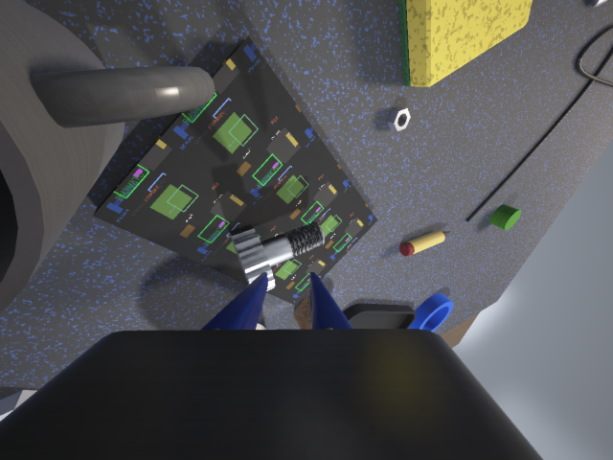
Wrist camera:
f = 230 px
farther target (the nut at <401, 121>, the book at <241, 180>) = The nut
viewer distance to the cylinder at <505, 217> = 39cm
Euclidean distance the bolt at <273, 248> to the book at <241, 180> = 5cm
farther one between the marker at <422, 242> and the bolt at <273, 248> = The marker
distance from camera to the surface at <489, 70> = 23cm
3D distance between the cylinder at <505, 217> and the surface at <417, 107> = 31cm
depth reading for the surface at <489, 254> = 50cm
